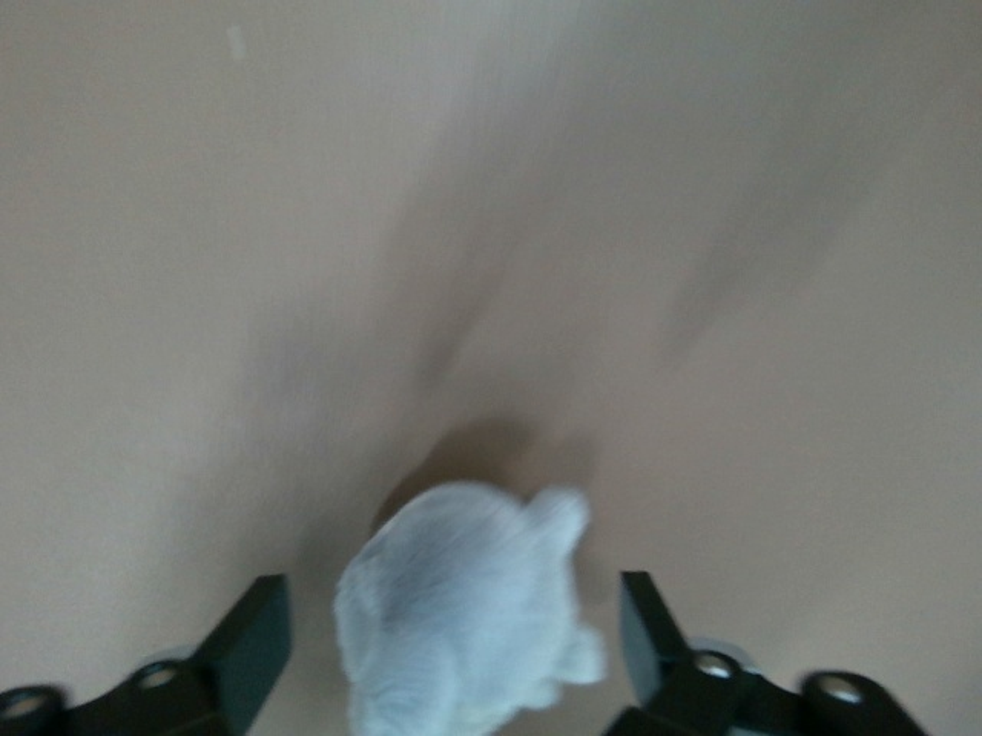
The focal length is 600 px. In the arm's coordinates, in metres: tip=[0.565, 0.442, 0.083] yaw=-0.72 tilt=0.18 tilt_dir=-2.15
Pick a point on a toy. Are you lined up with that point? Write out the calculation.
Toy: pixel (462, 606)
Spot straight below the gripper: (456, 568)
Error right in the picture ~ 0.002 m
Error up in the picture ~ -0.009 m
Picture right, in the arm's axes = (cos(yaw), sin(yaw)) = (cos(-0.72), sin(-0.72)) = (0.752, -0.659)
Picture up, in the arm's axes = (-sin(yaw), cos(yaw)) = (0.659, 0.752)
Move = error right * picture right + error up * picture up = 0.002 * (0.752, -0.659) + (-0.009) * (0.659, 0.752) = (-0.004, -0.008) m
Goal = tip + move = (0.565, 0.442) + (-0.004, -0.008) = (0.561, 0.434) m
Length of the move = sqrt((-0.004)**2 + (-0.008)**2) = 0.009 m
Lined up (within 0.02 m)? 0.009 < 0.02, so yes
